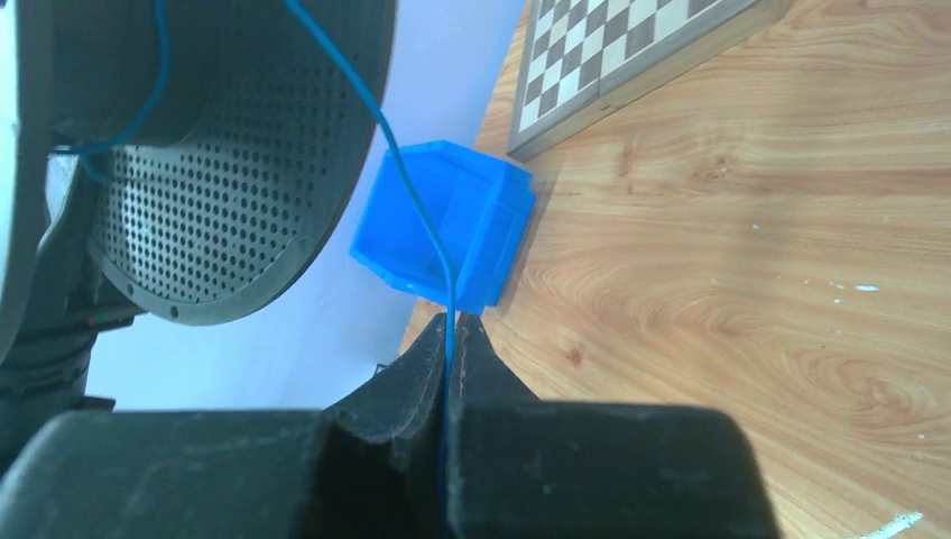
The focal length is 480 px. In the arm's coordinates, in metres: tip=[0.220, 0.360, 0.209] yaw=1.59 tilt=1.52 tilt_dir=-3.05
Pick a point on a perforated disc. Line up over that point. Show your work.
Perforated disc: pixel (222, 204)
Where the gripper would land: (451, 325)
Offset right in the picture ≈ -0.009 m
Offset up in the picture ≈ 0.022 m
Picture right, in the arm's axes = (cos(yaw), sin(yaw)) = (cos(1.59), sin(1.59)) = (-0.019, 1.000)
Picture up, in the arm's axes = (-sin(yaw), cos(yaw)) = (-1.000, -0.019)
Move = offset right × picture right + offset up × picture up = -0.009 × (-0.019, 1.000) + 0.022 × (-1.000, -0.019) = (-0.022, -0.009) m
New position = tip + move = (0.220, 0.360) + (-0.022, -0.009) = (0.198, 0.351) m
Distance to move = √((-0.022)² + (-0.009)²) = 0.024 m
Lined up before moving (within 0.02 m)? 0.024 ≥ 0.02, so no
